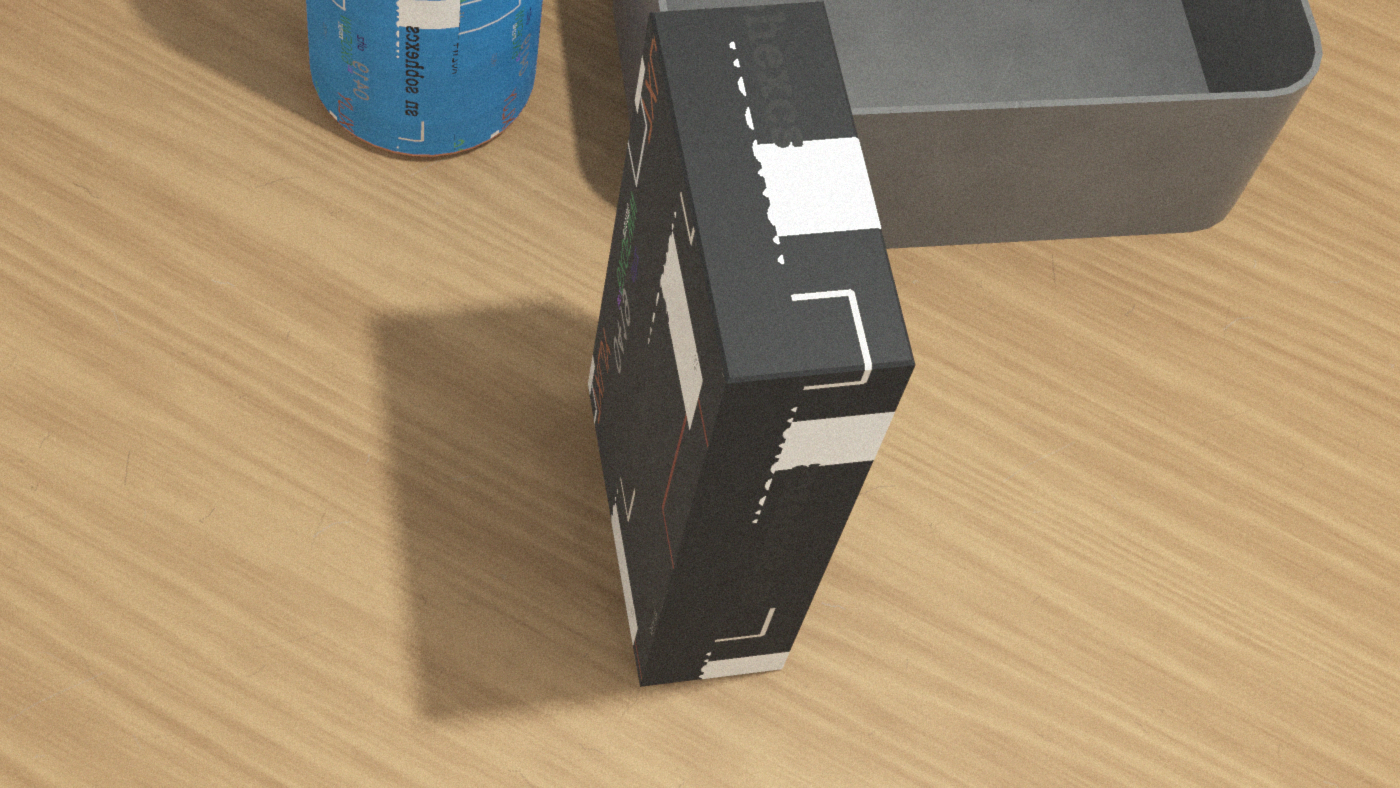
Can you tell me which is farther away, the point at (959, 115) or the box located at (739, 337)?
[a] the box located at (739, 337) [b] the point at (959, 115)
b
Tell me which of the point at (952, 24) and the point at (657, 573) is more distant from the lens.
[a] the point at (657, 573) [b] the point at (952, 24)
b
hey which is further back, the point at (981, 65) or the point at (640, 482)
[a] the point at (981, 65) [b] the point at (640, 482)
a
